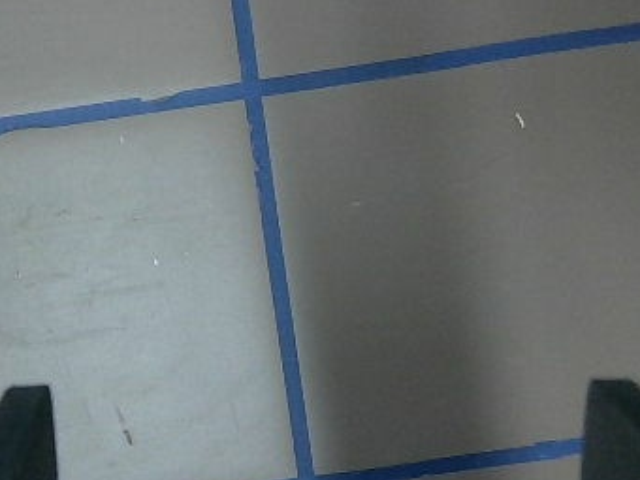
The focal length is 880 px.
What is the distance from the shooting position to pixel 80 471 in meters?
0.523

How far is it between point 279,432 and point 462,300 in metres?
0.132

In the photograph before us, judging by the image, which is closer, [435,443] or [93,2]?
[93,2]

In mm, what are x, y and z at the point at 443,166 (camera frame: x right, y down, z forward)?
(70, -42, 506)

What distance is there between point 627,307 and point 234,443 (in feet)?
0.795

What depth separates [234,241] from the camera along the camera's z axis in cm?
50.5

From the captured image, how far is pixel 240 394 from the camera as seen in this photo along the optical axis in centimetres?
52.1

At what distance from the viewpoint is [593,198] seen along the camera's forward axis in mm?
515

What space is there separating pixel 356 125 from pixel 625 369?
0.213 meters

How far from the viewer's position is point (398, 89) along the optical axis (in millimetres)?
497

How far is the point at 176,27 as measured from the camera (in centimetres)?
48.3

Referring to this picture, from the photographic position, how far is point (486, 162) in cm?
50.7

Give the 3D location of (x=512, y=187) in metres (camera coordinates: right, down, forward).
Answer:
(0.109, -0.030, 0.510)

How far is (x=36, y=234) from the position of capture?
497mm

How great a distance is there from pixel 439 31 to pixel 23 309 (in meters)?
0.286

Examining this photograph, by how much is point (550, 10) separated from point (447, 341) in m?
0.197

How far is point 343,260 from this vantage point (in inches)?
20.12

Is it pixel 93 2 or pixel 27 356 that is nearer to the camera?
pixel 93 2

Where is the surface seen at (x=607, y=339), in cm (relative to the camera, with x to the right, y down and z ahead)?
(16.6, 5.7, 52.9)

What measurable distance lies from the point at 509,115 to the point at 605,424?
1.252 feet
